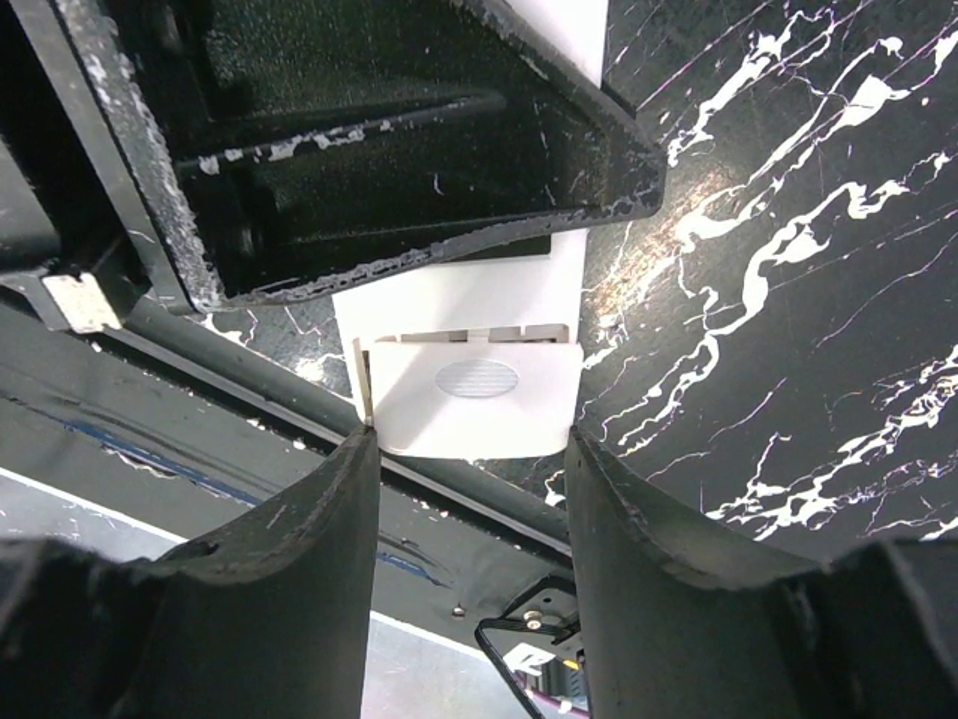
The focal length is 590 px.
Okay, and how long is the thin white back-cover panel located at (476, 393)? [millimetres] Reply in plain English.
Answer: The length of the thin white back-cover panel located at (476, 393) is about 49 mm.
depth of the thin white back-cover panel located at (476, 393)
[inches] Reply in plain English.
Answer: From the viewpoint of this photo, the thin white back-cover panel located at (476, 393) is 5.6 in away.
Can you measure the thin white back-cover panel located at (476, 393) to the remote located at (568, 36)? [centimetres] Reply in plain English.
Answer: From the thin white back-cover panel located at (476, 393) to the remote located at (568, 36) it is 7.8 cm.
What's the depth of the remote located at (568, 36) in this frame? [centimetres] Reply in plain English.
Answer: The remote located at (568, 36) appears at a camera distance of 9.6 cm.
